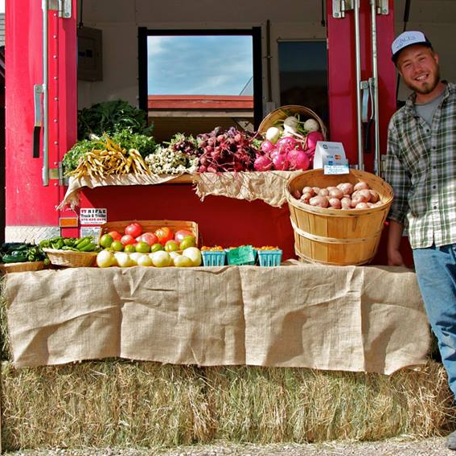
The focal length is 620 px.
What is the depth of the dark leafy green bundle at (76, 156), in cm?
419.9
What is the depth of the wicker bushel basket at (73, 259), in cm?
391.6
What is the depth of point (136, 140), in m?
4.465
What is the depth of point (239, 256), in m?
3.949
